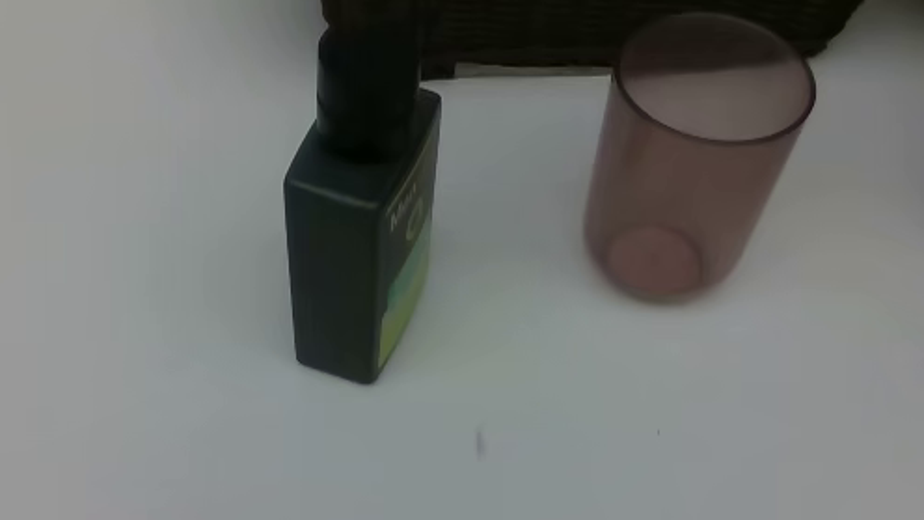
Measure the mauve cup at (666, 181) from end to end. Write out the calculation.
Real span ≈ 10.7 cm
Endpoints: (618, 283), (744, 21)
Span in the image = sqrt((744 - 618)^2 + (283 - 21)^2) = 291 px
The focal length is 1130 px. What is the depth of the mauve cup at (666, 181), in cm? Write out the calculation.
Distance = focal length * real span / span in the image = 1130 * 10.7 / 291 = 41.5 cm
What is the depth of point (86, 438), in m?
0.406
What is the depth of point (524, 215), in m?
0.481
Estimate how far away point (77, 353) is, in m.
0.429
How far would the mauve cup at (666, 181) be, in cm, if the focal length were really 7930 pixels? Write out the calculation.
Distance = focal length * real span / span in the image = 7930 * 10.7 / 291 = 291.6 cm
